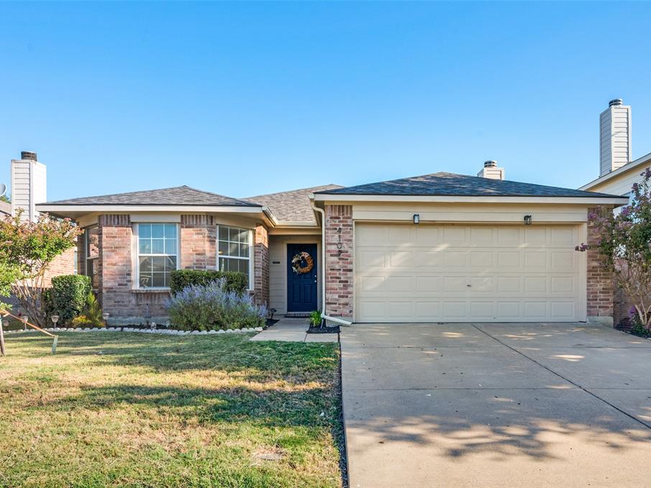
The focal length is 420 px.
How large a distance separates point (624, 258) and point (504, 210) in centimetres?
245

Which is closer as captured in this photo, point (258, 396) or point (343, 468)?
point (343, 468)

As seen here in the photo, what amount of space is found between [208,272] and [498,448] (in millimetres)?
7878

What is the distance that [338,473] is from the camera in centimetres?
284

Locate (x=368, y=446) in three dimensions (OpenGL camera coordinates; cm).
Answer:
(33, -155, -323)

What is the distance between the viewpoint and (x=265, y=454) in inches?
120

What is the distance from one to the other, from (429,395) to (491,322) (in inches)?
212

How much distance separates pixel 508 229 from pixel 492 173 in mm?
7059

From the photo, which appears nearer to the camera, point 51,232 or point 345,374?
point 345,374

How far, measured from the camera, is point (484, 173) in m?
15.9

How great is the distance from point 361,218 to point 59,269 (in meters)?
11.5

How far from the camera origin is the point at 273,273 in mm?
13494

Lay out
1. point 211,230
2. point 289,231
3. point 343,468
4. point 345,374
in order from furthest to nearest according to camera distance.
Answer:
point 289,231 > point 211,230 > point 345,374 > point 343,468

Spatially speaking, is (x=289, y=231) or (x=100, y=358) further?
(x=289, y=231)

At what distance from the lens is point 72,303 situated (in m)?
9.98

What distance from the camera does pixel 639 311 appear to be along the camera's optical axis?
8496mm

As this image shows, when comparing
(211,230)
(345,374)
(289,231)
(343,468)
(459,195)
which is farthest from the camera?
(289,231)

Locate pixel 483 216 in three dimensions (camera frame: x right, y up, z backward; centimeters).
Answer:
(342, 60, -924)

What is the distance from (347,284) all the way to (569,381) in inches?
184

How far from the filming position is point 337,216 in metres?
9.03

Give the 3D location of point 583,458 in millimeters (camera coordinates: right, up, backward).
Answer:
(1856, -1543, -3095)

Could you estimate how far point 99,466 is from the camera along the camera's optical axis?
9.21 feet

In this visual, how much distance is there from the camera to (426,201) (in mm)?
9037
